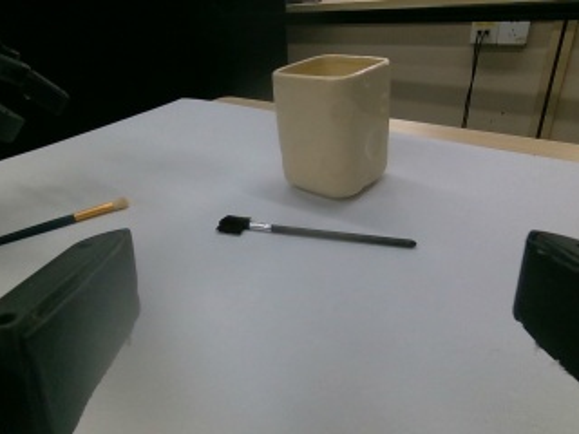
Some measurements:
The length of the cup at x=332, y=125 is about 13.8 cm.
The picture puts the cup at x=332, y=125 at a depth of 31.4 cm.
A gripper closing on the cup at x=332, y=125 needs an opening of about 9.8 cm.
